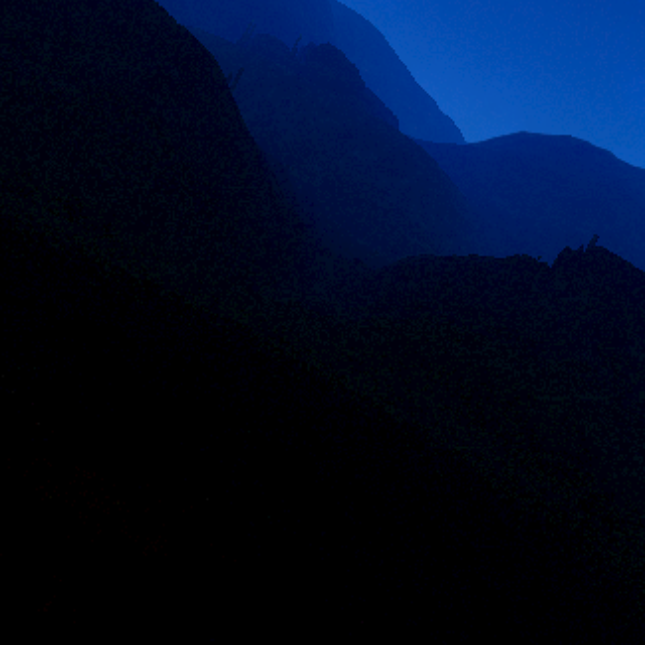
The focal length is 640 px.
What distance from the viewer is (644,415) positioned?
23008 mm

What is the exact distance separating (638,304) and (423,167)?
38.9 m

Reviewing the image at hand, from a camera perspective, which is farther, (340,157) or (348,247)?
(340,157)

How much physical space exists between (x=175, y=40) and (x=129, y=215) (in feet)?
34.4

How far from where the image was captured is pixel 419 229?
198ft

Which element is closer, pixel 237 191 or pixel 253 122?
pixel 237 191

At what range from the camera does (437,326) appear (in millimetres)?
24786

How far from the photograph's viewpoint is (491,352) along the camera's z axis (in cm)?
2319

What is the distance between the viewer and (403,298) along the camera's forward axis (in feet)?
97.3

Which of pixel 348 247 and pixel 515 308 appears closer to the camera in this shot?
pixel 515 308

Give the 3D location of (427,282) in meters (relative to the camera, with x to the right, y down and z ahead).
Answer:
(5.00, -2.06, 31.17)

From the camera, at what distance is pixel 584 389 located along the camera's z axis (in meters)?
23.5

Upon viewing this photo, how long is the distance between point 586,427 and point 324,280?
1770cm

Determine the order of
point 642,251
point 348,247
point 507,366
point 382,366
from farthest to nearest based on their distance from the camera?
point 642,251
point 348,247
point 507,366
point 382,366

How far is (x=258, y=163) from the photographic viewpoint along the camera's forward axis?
33.5m

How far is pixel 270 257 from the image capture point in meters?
29.0

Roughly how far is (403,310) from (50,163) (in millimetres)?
15320

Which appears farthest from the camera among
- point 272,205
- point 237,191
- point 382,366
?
point 272,205

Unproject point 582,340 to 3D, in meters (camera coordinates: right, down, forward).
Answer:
(10.05, 0.50, 26.11)

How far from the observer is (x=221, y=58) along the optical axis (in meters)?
61.1

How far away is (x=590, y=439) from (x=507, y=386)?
277 centimetres

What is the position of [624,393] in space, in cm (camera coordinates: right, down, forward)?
(1037, 226, 2368)

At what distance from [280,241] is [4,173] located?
47.7ft
